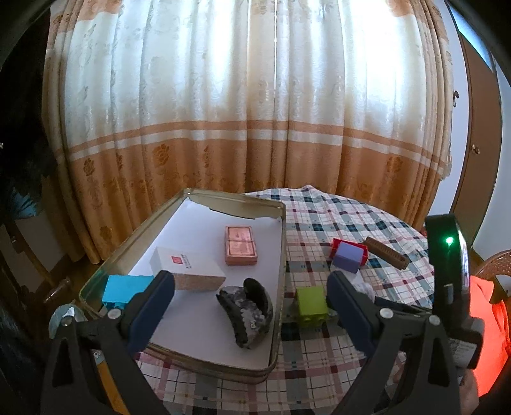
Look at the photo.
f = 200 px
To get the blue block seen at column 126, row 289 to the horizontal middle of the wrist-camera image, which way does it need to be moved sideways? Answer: Right
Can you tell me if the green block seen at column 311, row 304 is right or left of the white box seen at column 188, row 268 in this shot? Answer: Right
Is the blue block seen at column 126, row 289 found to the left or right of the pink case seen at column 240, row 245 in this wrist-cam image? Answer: Left
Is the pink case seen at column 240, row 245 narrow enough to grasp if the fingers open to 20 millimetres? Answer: No
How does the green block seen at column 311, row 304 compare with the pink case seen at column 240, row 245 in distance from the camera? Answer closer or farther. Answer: Closer
